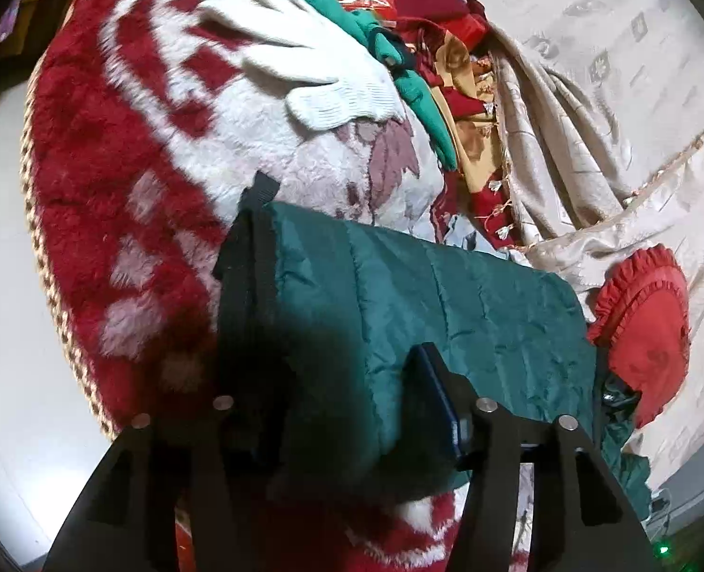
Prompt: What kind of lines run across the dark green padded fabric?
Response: It has rows of stitched quilting lines running across it.

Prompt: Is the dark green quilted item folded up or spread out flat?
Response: Folded up

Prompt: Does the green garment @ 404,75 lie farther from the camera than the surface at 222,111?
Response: yes

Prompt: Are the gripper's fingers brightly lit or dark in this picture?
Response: The gripper's fingers look dark, with little detail visible on them.

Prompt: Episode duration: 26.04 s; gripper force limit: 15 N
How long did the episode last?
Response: The episode lasted 26.04 s.

